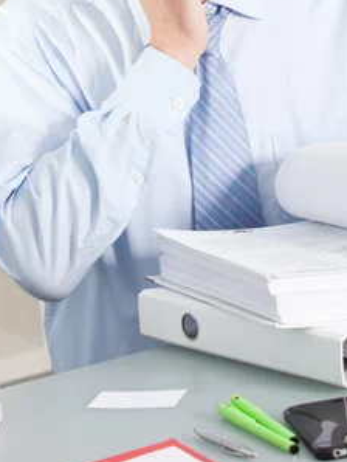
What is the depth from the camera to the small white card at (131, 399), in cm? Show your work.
Edges: (91, 401), (182, 399)
Real size across the view: about 9.0 cm
Apparent size = sqrt((182 - 91)^2 + (401 - 399)^2) = 91 px
Focal length: about 1280 px
Depth = focal length * real size / apparent size = 1280 * 9.0 / 91 = 126.6 cm
